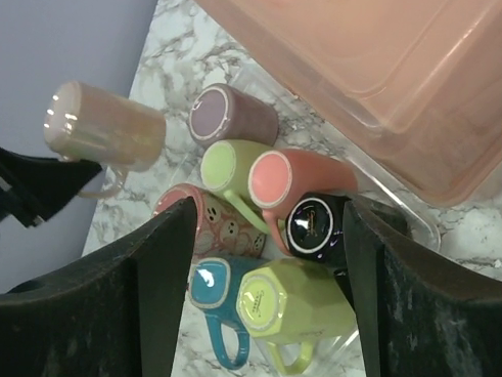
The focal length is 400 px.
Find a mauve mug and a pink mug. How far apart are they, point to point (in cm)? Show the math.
Mauve mug: at (224, 112), depth: about 48.3 cm
Pink mug: at (283, 175), depth: about 38.1 cm
Difference across the image: about 10.1 cm
Depth difference = 48.3 - 38.1 = 10.2 cm
Total distance = sqrt(difference across the image^2 + depth difference^2) = sqrt(10.1^2 + 10.2^2) = 14.4 cm
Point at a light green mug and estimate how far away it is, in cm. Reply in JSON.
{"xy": [290, 300], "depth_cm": 34.5}
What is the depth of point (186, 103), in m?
0.690
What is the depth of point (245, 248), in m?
0.485
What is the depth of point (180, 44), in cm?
74.6
